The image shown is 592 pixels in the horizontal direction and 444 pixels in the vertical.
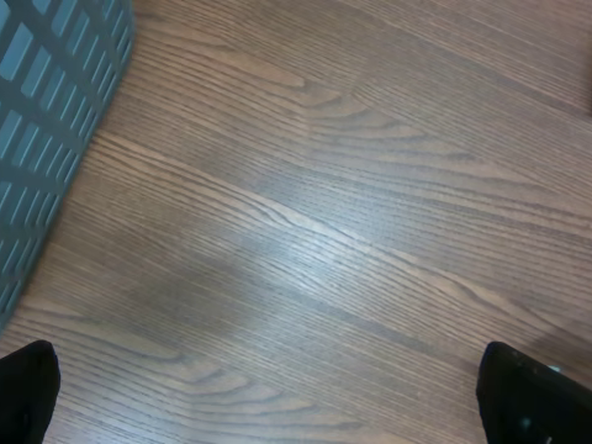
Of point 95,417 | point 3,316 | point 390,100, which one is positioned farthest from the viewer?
point 390,100

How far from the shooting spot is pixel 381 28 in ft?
1.323

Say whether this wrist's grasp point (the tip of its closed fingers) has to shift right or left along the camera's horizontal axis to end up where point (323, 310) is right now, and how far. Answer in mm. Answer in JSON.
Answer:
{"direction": "right", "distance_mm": 34}

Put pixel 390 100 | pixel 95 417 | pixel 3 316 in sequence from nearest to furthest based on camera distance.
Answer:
pixel 3 316, pixel 95 417, pixel 390 100

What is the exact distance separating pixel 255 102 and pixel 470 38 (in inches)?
9.03

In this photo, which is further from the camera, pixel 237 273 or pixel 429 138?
pixel 429 138

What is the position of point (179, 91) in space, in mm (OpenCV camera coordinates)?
(-109, -122, 366)

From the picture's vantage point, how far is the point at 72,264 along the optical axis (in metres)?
0.342

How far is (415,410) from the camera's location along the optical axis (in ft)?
1.273

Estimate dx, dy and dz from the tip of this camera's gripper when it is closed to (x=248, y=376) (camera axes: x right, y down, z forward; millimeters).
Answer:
(-35, 108, 269)

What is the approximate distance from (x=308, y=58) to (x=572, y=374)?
0.405 metres

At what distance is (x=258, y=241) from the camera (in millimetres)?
371

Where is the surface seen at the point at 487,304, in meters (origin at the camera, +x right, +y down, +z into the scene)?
(0.186, 0.080, 0.406)

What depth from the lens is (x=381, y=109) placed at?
0.398 metres

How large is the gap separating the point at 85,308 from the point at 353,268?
0.248 meters

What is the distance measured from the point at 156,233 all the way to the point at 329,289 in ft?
0.554

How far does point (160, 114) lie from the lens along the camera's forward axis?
362 mm

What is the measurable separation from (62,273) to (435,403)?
1.210 ft

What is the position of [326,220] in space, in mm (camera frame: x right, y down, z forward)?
(27, -2, 383)

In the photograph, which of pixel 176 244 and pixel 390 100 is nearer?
pixel 176 244

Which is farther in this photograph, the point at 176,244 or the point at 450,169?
the point at 450,169

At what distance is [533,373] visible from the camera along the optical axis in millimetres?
79

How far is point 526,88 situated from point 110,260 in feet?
1.451

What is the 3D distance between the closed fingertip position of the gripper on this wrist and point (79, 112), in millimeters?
272

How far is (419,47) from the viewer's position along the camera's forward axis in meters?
0.409

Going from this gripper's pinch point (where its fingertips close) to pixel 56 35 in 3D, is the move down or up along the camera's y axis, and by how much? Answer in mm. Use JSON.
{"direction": "up", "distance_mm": 135}

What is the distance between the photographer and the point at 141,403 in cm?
34.6
